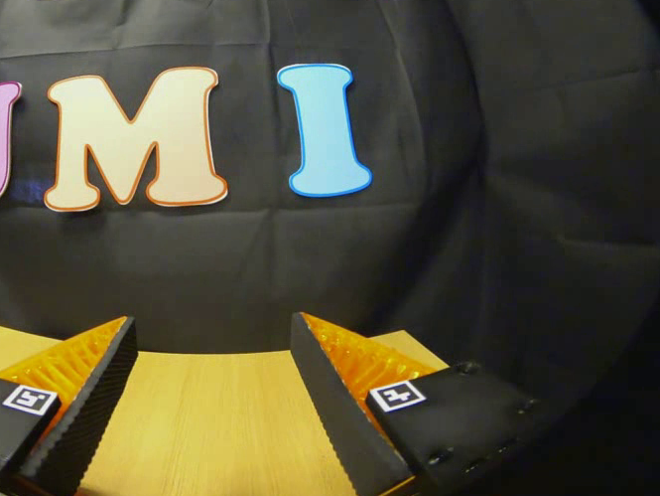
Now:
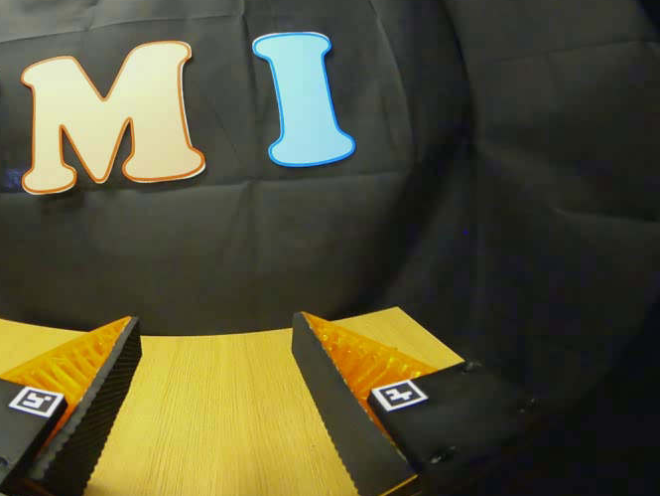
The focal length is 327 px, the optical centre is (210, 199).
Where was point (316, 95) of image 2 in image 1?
[337, 128]
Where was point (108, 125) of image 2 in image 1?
[134, 148]
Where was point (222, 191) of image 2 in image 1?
[243, 218]
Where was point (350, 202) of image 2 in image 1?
[364, 230]
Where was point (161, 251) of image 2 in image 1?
[179, 273]
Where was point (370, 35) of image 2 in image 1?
[390, 67]
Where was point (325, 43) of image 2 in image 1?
[346, 75]
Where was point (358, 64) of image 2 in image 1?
[378, 96]
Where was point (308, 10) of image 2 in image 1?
[331, 41]
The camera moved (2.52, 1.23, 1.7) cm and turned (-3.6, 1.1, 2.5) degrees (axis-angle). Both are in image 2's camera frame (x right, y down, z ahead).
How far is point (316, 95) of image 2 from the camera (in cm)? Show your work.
Same point in image 1: (337, 128)
Lens distortion: too large to triangulate
Depth by eye ≈ 52.1 cm
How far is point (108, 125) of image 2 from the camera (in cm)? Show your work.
Same point in image 1: (134, 148)
Lens distortion: too large to triangulate
Depth by eye ≈ 52.9 cm
